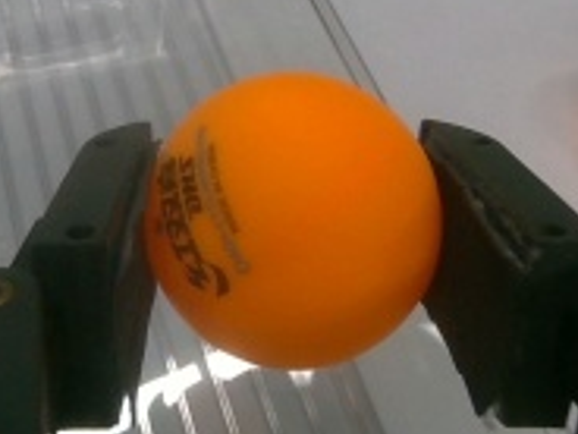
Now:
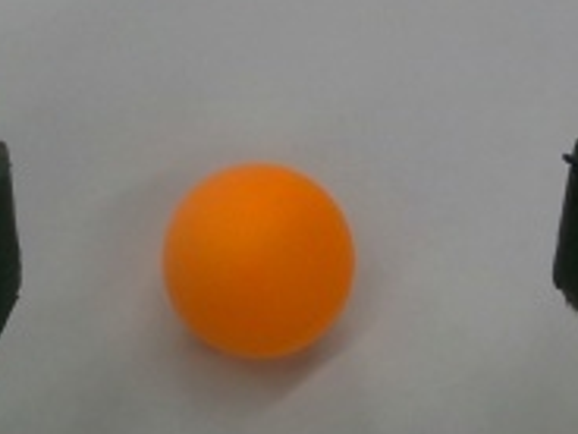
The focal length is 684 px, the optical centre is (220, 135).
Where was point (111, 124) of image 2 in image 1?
[532, 33]
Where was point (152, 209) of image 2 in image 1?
[571, 92]
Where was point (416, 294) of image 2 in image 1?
out of view
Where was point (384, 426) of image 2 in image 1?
out of view
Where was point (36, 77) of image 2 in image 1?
out of view
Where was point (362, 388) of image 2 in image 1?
out of view
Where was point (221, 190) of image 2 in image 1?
out of view
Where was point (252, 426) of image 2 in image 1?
out of view
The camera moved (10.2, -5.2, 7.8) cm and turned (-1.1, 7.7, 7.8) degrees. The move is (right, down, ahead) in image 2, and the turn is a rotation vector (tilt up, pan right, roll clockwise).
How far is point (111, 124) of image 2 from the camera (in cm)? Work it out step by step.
Same point in image 1: (532, 33)
Lens distortion: small
Without the rotation = (532, 33) rotated by (1.1, -7.7, -7.8) degrees = (411, -9)
Shift in x = 411 - 111 = 300 px
Pixels from centre = 411 - 220 = 191 px
Depth = (focal length × move right - pixels from centre × move ahead) / shift = (684 × 10.2 - 191 × 7.8) / 300 = (6976.8 - 1489.8) / 300 = 5487 / 300 = 18.3 cm
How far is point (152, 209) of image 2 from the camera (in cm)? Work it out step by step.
Same point in image 1: (571, 92)
Lens distortion: small
Without the rotation = (571, 92) rotated by (1.1, -7.7, -7.8) degrees = (453, 43)
Shift in x = 453 - 152 = 301 px
Pixels from centre = 453 - 220 = 233 px
Depth = (focal length × move right - pixels from centre × move ahead) / shift = (684 × 10.2 - 233 × 7.8) / 301 = (6976.8 - 1817.4) / 301 = 5159.4 / 301 = 17.1 cm
